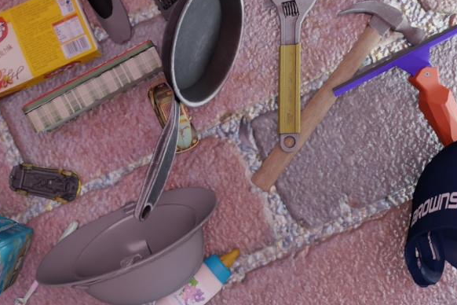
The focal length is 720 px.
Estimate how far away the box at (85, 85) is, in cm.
102.6
